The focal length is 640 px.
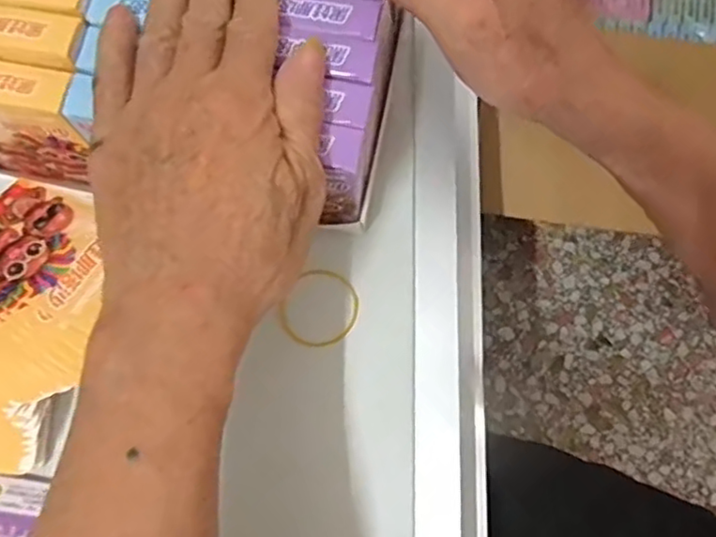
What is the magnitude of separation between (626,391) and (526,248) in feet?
0.898

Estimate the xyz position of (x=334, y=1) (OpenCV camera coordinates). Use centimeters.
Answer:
(-1.0, -11.9, 28.5)

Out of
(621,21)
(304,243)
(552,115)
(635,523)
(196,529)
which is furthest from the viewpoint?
(621,21)

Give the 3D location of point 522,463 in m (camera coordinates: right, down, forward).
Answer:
(0.115, 0.136, 0.439)

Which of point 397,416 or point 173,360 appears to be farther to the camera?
point 397,416

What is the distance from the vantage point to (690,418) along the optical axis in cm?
97.1

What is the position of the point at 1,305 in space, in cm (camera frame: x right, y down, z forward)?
(-17.9, 1.9, 33.2)

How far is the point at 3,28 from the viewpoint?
11.31 inches

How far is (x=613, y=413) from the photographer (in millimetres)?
971

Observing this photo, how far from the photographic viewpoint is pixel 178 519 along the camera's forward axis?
7.94 inches

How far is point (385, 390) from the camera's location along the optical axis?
0.342 m

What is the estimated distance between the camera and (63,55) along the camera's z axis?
284 mm

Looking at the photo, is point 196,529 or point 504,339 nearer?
point 196,529

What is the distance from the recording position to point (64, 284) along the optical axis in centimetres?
33.6

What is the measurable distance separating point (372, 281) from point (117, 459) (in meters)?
0.180

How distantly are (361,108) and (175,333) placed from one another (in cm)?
12.4

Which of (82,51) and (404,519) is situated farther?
(404,519)

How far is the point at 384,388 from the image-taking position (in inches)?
13.46

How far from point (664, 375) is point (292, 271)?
906mm

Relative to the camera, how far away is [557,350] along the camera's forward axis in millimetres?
987

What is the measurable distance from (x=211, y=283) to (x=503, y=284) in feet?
2.762

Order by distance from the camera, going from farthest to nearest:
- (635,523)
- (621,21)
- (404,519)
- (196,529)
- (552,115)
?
(621,21), (635,523), (404,519), (552,115), (196,529)

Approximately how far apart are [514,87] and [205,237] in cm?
14.5
